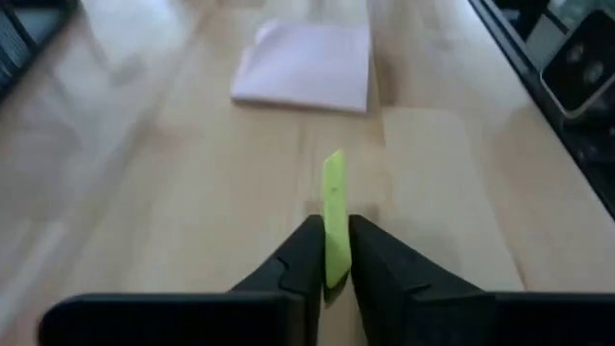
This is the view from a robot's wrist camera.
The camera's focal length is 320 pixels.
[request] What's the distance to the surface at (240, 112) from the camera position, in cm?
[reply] 17.6 centimeters
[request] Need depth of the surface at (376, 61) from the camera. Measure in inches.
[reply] 8.5 inches
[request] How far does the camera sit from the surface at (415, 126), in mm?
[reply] 172 millimeters
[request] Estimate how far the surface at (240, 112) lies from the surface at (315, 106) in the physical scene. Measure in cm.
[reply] 4.2 centimeters
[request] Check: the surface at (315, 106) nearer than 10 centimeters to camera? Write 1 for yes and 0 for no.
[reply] 0
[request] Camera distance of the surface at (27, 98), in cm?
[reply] 17.9 centimeters
